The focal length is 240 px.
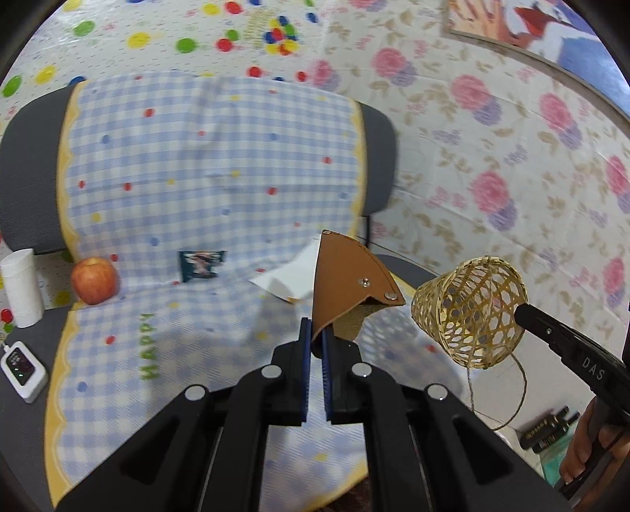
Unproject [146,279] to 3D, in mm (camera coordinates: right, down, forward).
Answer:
(-284, 24, 340)

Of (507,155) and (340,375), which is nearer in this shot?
(340,375)

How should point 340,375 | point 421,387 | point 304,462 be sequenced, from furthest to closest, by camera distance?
point 421,387, point 304,462, point 340,375

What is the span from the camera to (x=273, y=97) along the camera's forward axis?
357mm

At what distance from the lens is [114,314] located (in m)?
0.25

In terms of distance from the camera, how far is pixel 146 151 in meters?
0.26

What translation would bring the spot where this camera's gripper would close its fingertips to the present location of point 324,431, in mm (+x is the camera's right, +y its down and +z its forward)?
(10, 115, 52)

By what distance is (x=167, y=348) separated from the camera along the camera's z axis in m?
0.22

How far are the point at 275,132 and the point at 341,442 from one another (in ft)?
1.48

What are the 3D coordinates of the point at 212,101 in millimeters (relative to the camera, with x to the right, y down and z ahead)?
(-164, -263, 298)

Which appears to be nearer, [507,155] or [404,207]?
[507,155]

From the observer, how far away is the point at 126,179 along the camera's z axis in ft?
0.84

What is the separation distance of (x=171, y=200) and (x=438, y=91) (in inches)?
26.76

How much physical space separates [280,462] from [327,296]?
14.7 centimetres

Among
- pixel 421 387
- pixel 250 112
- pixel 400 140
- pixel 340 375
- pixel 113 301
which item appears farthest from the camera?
pixel 400 140

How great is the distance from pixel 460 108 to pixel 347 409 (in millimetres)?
702

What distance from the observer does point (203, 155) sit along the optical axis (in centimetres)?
31.9

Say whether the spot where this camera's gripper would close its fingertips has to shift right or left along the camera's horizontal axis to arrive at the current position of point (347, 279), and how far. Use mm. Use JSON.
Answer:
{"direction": "right", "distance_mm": 20}

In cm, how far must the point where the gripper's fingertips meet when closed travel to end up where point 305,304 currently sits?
21.6

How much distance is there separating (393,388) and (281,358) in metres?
0.04

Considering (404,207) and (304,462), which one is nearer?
(304,462)

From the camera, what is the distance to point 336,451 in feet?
0.58

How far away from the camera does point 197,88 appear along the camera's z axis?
0.888 feet

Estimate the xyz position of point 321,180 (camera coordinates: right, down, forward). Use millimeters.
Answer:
(15, -166, 451)

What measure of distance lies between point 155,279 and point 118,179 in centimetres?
17.9

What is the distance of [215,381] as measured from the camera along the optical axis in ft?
0.66

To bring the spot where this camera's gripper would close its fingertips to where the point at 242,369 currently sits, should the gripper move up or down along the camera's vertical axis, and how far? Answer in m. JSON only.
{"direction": "down", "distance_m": 0.069}
